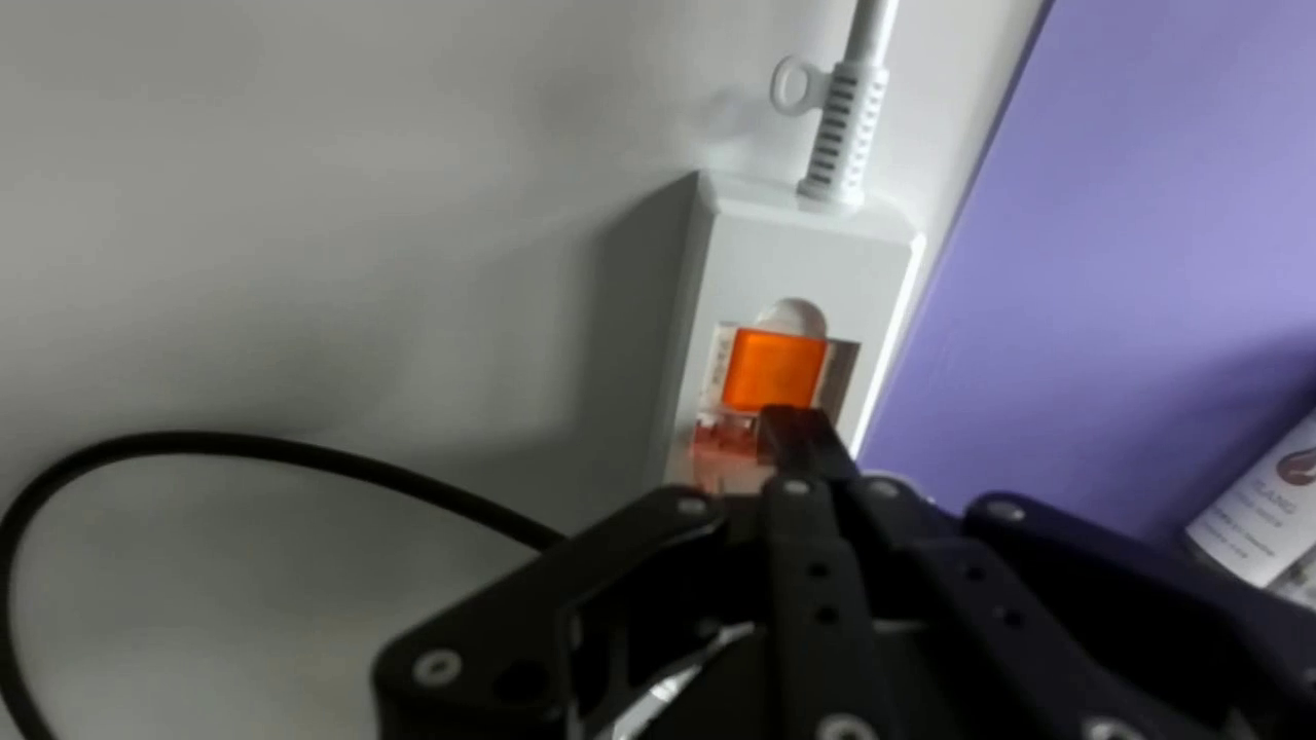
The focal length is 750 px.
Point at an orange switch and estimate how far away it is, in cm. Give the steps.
Position in the image: (774, 371)
Endpoints: (729, 367), (818, 380)
Apparent span = sqrt((818 - 729)^2 + (380 - 367)^2) = 90 px
True span: about 2.1 cm
Depth = focal length * true span / apparent span = 750 * 2.1 / 90 = 17.5 cm
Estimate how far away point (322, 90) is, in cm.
18.6
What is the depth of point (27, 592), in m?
0.256
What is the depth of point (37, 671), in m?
0.272
